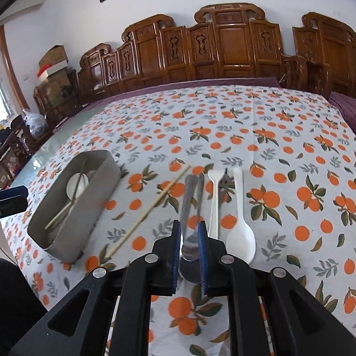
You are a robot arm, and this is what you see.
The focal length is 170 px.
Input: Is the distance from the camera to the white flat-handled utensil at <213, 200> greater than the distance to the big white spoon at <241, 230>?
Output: Yes.
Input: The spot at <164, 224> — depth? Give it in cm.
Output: 21.9 cm.
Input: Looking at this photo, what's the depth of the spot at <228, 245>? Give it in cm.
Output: 17.6 cm.
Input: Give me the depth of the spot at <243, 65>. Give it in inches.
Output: 37.1 in.
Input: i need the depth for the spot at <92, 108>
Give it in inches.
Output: 55.1 in.
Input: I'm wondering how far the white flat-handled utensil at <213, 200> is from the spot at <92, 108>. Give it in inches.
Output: 64.5 in.
